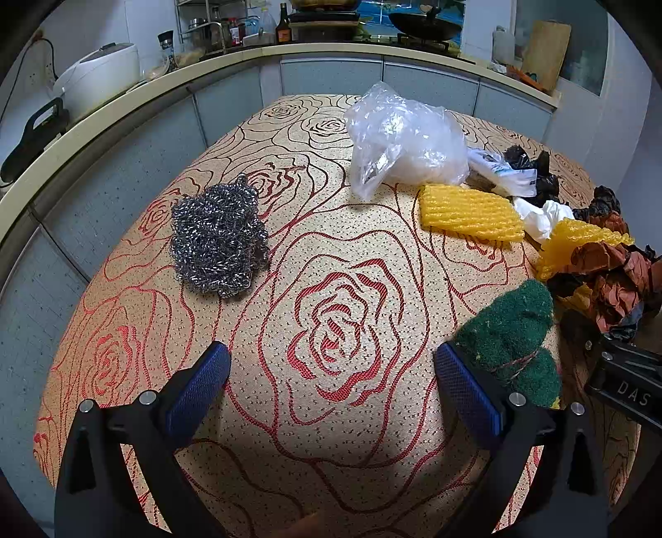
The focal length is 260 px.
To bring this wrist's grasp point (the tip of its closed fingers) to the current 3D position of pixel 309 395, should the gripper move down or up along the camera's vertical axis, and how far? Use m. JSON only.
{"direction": "down", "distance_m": 0.018}

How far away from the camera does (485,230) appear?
0.493ft

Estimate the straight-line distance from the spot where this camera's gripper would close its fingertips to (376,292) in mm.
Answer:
36

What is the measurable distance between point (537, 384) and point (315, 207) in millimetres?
173

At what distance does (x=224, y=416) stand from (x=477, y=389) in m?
0.10

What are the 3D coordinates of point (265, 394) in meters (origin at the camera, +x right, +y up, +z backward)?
(-0.029, -0.053, -0.102)

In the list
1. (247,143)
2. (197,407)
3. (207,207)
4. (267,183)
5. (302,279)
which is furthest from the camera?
(247,143)

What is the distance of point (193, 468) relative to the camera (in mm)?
77

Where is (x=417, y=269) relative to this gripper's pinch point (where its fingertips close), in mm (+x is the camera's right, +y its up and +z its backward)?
(51, 38, -14)

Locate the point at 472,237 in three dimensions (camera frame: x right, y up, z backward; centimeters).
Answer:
(10.1, 2.7, -16.1)

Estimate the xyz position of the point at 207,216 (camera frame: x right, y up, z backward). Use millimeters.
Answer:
(-61, 29, -115)

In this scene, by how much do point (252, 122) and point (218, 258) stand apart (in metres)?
0.29

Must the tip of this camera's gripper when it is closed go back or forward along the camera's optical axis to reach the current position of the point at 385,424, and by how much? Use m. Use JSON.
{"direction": "back", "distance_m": 0.037}

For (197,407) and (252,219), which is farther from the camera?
(252,219)

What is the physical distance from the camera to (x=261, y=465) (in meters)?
0.08

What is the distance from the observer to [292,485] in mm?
77

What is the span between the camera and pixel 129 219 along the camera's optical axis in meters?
0.32

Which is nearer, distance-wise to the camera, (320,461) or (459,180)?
(320,461)

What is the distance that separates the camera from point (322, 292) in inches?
5.32

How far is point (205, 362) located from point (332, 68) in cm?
95.4

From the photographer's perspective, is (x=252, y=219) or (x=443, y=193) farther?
(x=443, y=193)

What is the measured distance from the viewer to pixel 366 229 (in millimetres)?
164

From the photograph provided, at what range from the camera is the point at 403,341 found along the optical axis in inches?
4.62

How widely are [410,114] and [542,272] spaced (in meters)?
0.15

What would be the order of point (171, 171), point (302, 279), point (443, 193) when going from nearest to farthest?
1. point (302, 279)
2. point (443, 193)
3. point (171, 171)

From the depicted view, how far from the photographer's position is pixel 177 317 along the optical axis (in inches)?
4.91
